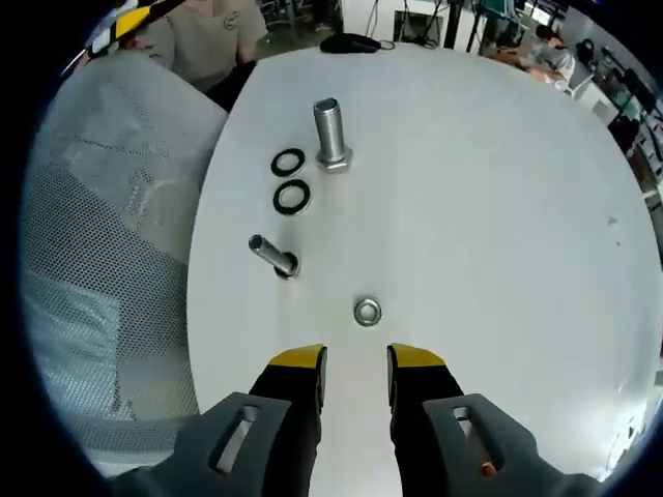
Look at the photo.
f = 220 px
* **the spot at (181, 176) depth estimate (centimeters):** 20
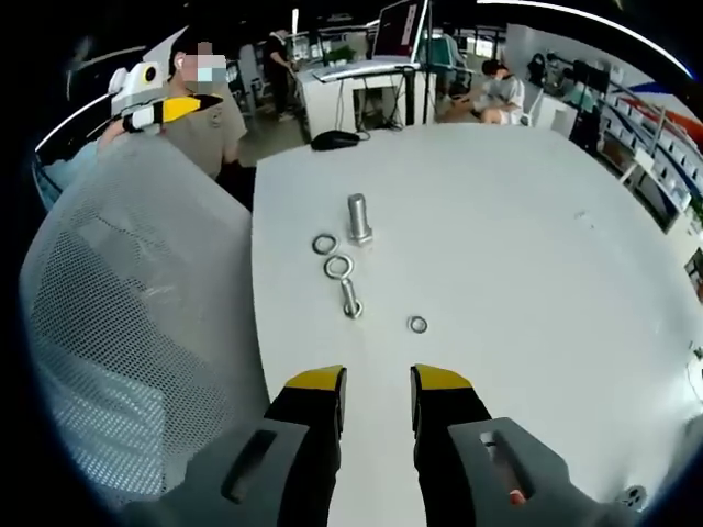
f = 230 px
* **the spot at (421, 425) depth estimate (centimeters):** 6
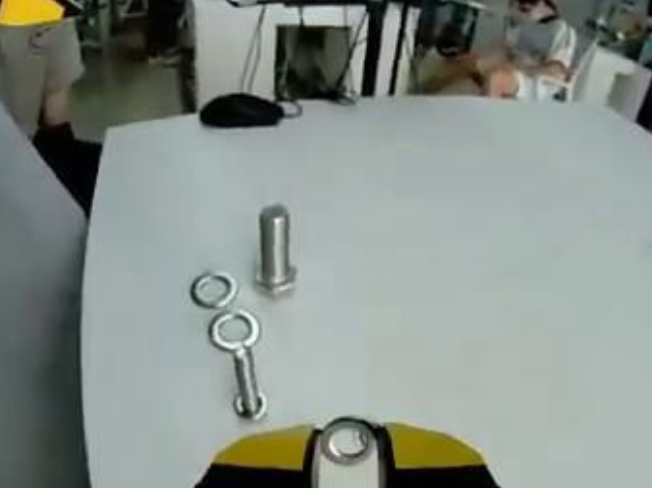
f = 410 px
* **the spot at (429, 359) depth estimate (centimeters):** 26
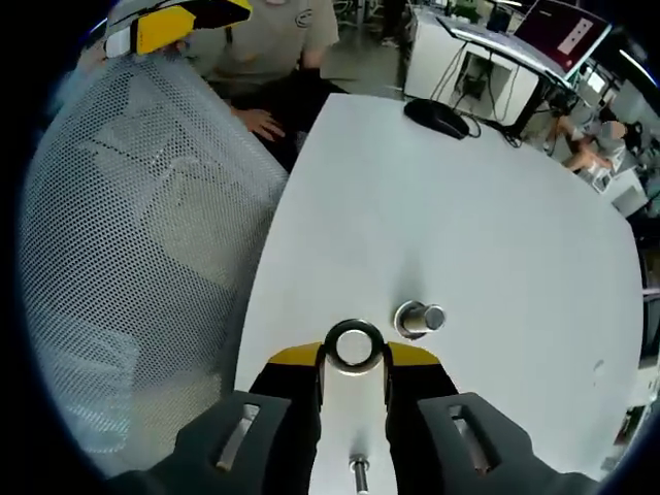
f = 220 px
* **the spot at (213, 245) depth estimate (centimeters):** 20
